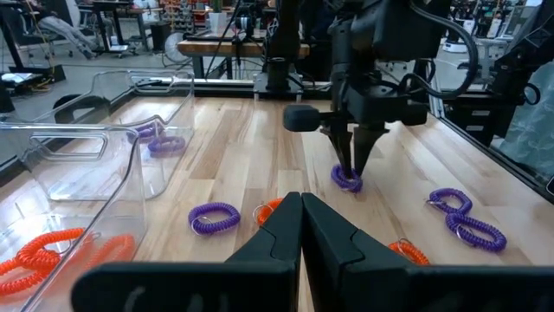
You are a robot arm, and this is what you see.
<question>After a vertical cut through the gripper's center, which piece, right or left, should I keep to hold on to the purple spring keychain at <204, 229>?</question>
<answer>Left.</answer>
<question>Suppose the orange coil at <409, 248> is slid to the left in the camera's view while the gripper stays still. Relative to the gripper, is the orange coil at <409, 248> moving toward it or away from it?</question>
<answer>Toward it.</answer>
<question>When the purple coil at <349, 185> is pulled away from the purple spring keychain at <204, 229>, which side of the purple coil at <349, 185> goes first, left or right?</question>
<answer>Right.</answer>
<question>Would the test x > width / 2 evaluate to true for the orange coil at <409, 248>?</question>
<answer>Yes.</answer>
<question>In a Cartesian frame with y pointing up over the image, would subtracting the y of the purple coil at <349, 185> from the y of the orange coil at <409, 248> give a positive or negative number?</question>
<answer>Negative.</answer>
